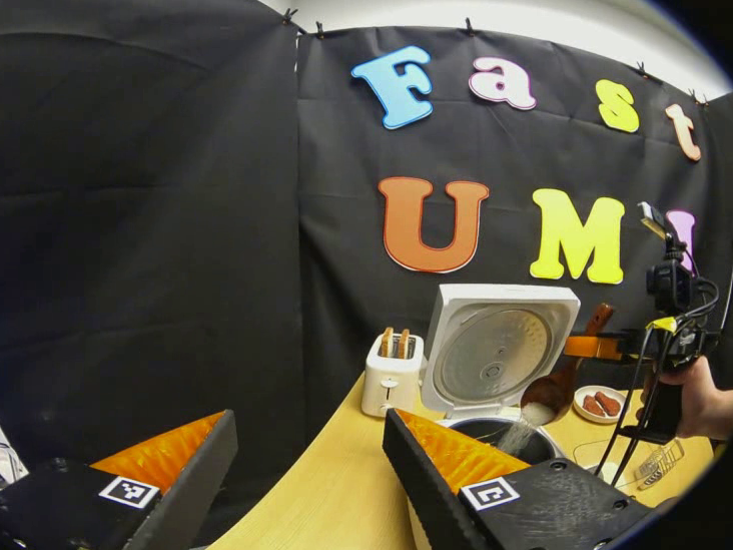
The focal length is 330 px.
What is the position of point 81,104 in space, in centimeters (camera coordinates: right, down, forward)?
(-47.8, -34.7, 30.5)

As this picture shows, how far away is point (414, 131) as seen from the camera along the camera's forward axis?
85.2 cm

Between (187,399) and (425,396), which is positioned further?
(187,399)

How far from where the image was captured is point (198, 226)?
24.12 inches

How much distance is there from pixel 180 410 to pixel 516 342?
709mm

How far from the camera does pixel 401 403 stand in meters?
0.632

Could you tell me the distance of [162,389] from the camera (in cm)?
55.2

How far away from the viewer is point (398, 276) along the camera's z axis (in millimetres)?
906

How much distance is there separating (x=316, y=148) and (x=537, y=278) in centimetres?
77.2

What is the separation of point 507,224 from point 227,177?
750mm

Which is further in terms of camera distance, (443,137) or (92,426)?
(443,137)

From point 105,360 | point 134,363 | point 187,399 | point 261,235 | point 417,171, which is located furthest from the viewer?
point 417,171

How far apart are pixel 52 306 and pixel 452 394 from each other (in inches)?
26.77

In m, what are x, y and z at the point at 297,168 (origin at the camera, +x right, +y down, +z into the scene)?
(-0.193, -0.354, 0.873)

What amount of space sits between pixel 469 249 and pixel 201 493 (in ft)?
2.890

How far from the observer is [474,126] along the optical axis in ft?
2.687

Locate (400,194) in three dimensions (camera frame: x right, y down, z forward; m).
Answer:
(0.100, -0.257, 0.881)

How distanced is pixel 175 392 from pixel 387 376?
1.552 feet

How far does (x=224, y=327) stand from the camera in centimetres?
69.8

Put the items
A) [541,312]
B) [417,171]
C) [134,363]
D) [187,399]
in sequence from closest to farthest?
[541,312]
[134,363]
[187,399]
[417,171]

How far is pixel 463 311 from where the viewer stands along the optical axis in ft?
1.248

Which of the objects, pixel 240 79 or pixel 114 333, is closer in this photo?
pixel 114 333

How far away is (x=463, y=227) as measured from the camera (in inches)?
34.13
